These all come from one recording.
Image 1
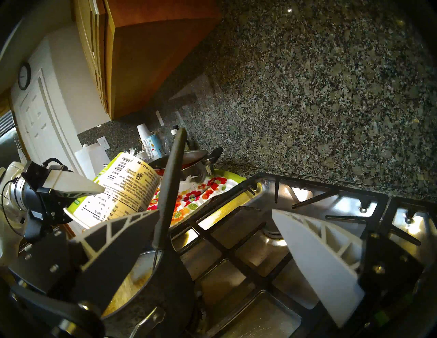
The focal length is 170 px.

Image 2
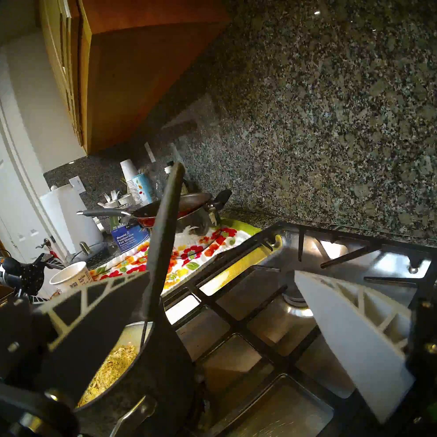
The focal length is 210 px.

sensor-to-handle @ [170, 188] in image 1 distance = 16cm.
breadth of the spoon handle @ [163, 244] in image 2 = 2cm.
